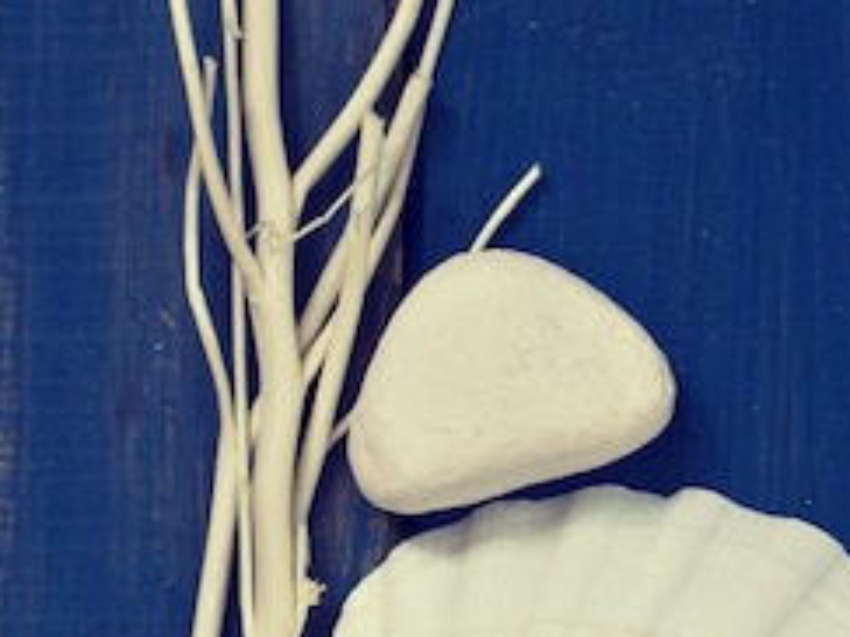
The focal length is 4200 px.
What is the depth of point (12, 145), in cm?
59.7
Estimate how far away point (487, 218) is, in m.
0.596
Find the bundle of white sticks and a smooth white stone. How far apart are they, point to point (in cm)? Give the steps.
Bundle of white sticks: pixel (267, 449), depth ≈ 58.5 cm
Smooth white stone: pixel (501, 386), depth ≈ 57.3 cm
Offset across the image ≈ 3.4 cm
Depth offset = 58.5 - 57.3 = 1.2 cm
Straight-line distance = √(offset across the image² + depth offset²) = √(3.4² + 1.2²) = 3.6 cm
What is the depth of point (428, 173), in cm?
59.6
